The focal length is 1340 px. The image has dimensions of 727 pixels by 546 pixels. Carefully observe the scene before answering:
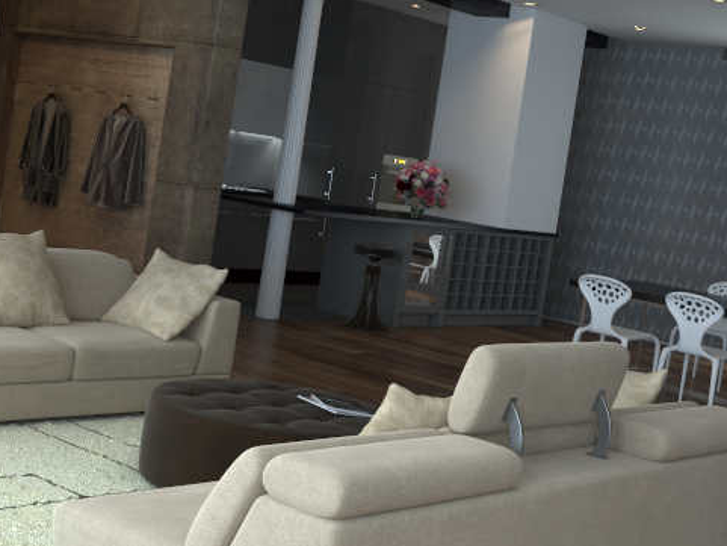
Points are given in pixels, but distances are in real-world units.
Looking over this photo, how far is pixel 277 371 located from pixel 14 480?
3.42 metres

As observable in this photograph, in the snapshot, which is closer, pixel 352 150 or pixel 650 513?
pixel 650 513

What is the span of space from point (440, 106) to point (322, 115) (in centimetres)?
153

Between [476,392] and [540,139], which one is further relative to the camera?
[540,139]

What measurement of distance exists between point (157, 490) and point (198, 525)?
607 mm

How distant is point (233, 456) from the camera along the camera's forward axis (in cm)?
508

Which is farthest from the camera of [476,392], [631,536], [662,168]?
[662,168]

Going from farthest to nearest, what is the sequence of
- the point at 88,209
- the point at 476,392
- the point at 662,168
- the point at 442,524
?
the point at 662,168
the point at 88,209
the point at 476,392
the point at 442,524

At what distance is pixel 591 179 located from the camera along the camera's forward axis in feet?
45.6

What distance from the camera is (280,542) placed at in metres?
3.17

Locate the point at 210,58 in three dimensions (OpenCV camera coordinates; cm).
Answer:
(-107, -151, 940)

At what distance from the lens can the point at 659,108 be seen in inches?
528

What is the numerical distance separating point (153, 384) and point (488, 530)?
3301 millimetres

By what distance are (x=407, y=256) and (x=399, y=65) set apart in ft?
11.8

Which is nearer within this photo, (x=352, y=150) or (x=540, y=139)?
(x=540, y=139)

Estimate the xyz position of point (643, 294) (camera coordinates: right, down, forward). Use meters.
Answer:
(2.05, 0.15, 9.74)

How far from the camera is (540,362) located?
153 inches

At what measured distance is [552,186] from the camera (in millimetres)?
12960

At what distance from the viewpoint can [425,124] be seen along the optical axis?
14.9 meters

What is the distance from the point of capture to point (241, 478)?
3261mm

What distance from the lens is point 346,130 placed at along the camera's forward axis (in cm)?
1397

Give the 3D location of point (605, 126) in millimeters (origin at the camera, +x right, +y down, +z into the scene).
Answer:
(2522, -1528, 13822)

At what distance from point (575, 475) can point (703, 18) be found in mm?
8106
